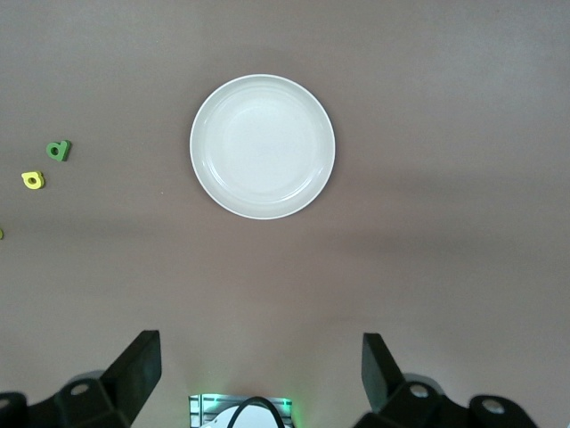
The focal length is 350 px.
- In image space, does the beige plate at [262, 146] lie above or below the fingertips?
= above
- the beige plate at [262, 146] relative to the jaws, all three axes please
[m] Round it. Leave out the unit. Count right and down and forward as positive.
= -0.02, -0.12, 0.34
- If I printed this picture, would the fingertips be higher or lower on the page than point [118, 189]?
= lower
